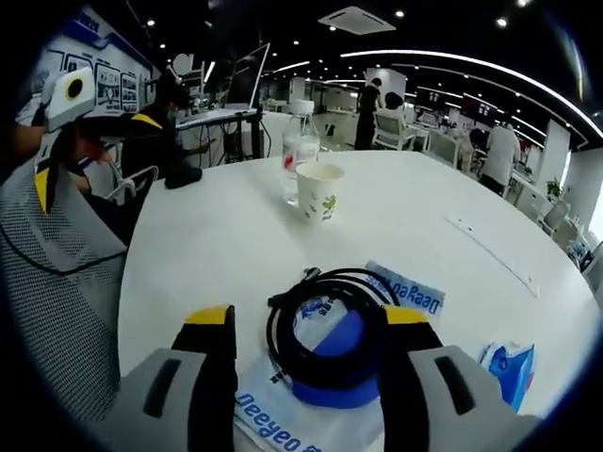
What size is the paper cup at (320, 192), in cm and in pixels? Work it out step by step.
Real span ~ 9.2 cm
Opposite edges: (320, 163), (320, 222)
Span in the image = 222 - 163 = 59 px
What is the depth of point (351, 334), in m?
0.152
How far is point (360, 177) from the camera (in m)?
0.487
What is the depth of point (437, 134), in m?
1.868
